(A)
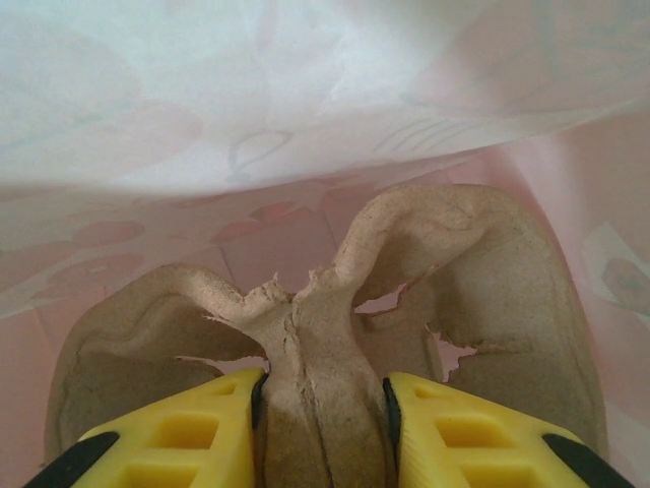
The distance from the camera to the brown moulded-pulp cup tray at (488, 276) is 11.4 centimeters.
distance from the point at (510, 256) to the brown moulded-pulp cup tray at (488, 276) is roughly 0.9 centimeters
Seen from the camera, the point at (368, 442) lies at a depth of 7.0 centimeters.
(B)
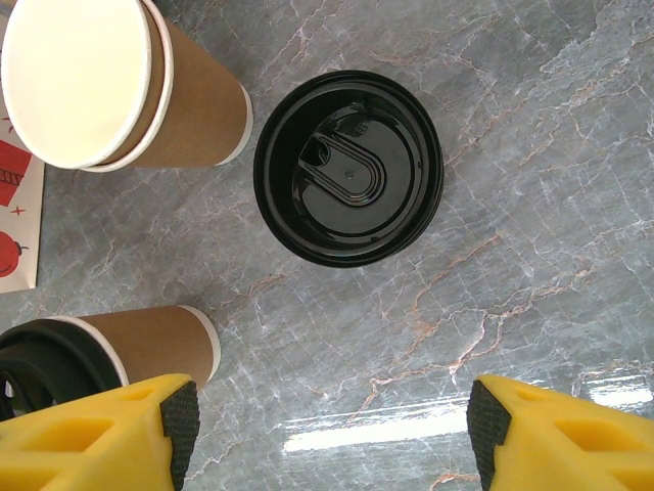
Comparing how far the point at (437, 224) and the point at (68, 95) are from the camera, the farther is the point at (437, 224).
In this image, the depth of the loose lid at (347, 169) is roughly 19.8 centimeters.
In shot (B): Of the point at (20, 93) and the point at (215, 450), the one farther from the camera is the point at (215, 450).
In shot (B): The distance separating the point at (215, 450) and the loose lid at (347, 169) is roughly 22.8 centimeters.
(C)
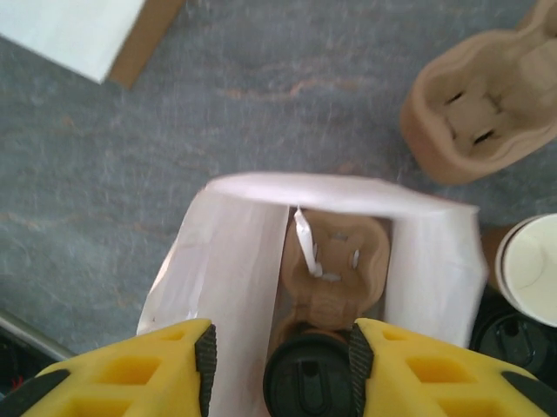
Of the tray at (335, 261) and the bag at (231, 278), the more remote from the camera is the tray.
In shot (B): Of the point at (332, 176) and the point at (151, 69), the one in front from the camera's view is the point at (151, 69).
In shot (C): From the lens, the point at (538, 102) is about 27.3 centimeters away.
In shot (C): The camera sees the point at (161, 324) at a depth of 15.6 centimeters.
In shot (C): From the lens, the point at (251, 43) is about 42.2 centimeters away.
